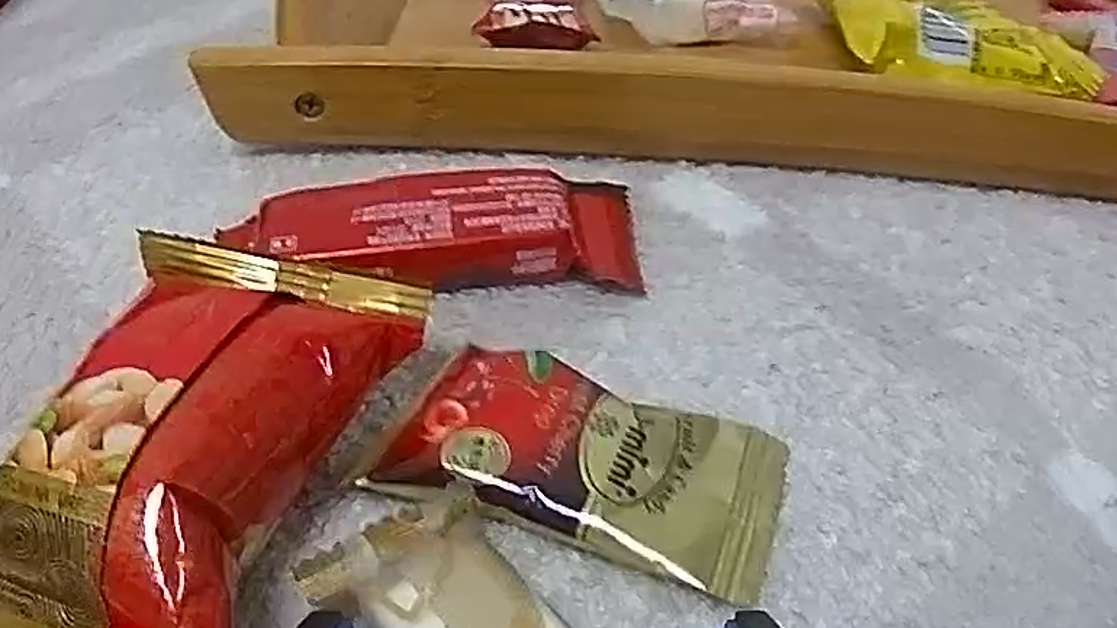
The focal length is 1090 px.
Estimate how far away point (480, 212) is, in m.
0.234
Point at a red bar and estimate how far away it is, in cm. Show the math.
Pixel: (448, 228)
Edge pixels: (235, 225), (634, 231)
Apparent size = √((634 - 235)² + (231 - 225)²) = 399 px
Real size ≈ 9.2 cm
Depth = focal length · real size / apparent size = 1090 · 9.2 / 399 = 25.1 cm
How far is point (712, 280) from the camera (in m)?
0.242
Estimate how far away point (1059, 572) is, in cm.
18.3
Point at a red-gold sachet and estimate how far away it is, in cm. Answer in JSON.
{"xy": [594, 474], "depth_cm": 18.6}
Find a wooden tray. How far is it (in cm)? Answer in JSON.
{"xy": [695, 116], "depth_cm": 27.1}
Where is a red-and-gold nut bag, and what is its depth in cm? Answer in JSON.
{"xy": [158, 474], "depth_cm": 15.7}
